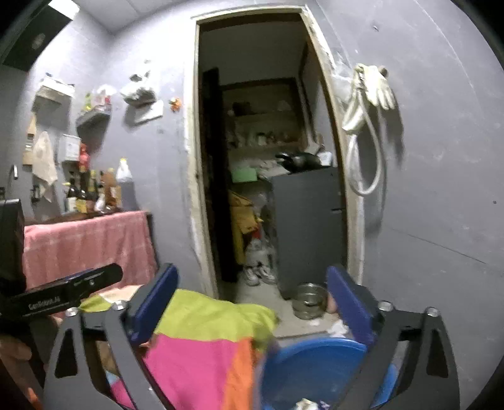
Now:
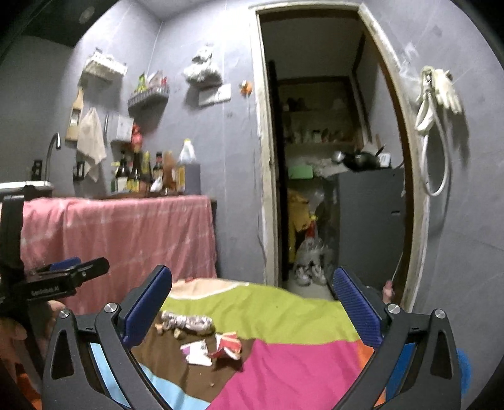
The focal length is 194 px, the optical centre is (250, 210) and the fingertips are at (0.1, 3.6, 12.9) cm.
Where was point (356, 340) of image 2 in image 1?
[238, 340]
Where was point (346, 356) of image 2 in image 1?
[224, 354]
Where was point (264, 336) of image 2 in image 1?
[169, 331]
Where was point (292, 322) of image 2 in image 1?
[194, 321]
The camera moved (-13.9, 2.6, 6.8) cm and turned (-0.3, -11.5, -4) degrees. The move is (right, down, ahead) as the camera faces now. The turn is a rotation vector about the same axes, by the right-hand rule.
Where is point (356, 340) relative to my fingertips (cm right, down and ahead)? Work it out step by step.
Match in image 1: (238, 340)
Lens distortion: too large to triangulate
Estimated depth ≈ 21.0 cm
Right of the camera ≈ 15.9 cm
Down from the camera ≈ 19.5 cm
Offset = (right, down, depth) − fingertips = (15.9, 19.5, 21.0) − (0.1, 3.6, 12.9) = (15.8, 15.9, 8.1) cm
Between the fingers? no
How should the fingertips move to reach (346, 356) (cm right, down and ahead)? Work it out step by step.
Match in image 1: (224, 354)
Lens distortion: too large to triangulate
Estimated depth ≈ 18.4 cm
Right of the camera ≈ 13.3 cm
Down from the camera ≈ 20.1 cm
Offset = (right, down, depth) − fingertips = (13.3, 20.1, 18.4) − (0.1, 3.6, 12.9) = (13.2, 16.5, 5.5) cm
Between the fingers? no
